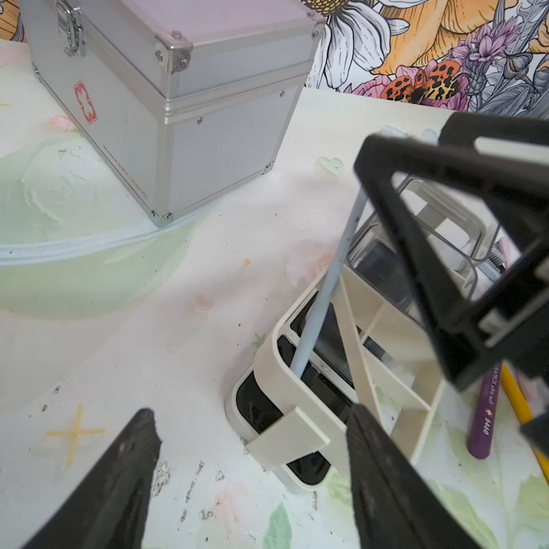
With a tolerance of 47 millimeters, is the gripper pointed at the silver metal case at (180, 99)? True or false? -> false
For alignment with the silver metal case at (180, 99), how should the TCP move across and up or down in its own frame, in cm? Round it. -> The alignment correction needed for the silver metal case at (180, 99) in the gripper's own frame is 5 centimeters left and 6 centimeters up.
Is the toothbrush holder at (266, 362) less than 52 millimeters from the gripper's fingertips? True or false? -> false
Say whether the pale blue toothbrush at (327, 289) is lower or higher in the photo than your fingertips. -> The pale blue toothbrush at (327, 289) is higher in the photo.
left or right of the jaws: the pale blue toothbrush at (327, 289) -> Looks like right.
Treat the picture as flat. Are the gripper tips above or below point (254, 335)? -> The gripper tips appear below point (254, 335) in the picture.
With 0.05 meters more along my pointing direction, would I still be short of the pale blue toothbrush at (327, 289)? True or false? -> true
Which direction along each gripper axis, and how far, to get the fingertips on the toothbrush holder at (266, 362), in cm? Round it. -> It's 1 centimeter to the right, 4 centimeters down and 6 centimeters forward.
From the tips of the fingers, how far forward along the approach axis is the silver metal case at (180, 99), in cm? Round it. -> That'd be 18 centimeters.
